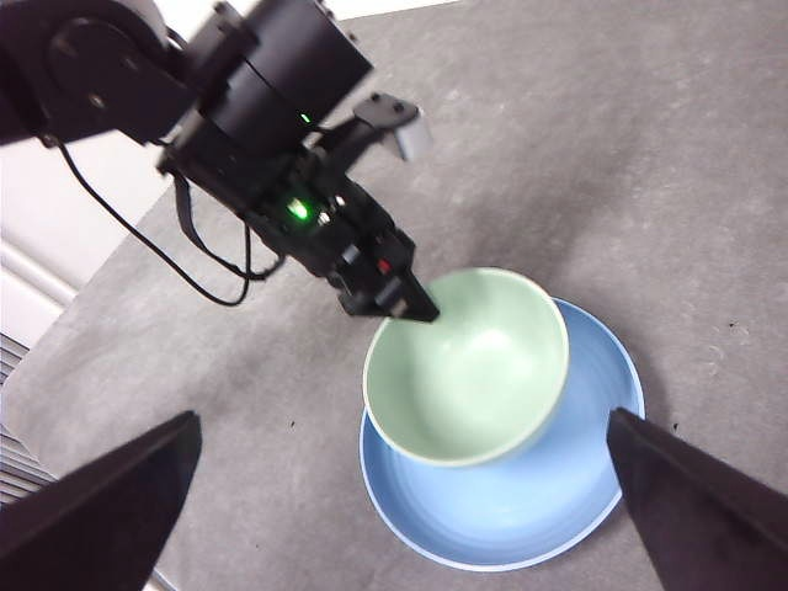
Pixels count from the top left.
Is the gripper going to be short of the green bowl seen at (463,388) even after moving 50cm in the direction it points?
Answer:
no
Is the gripper going to be short of the blue plate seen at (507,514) even after moving 40cm in the direction it points?
Answer:
no
what sideways move puts the gripper in line with the green bowl? Tell me briefly.
Answer:
Best guess: 4.2cm right.
To get the tool pointing straight at the blue plate, which way do I go and by how much? Tell me briefly.
Answer:
You'd go 6.6cm right and 19.0cm down.
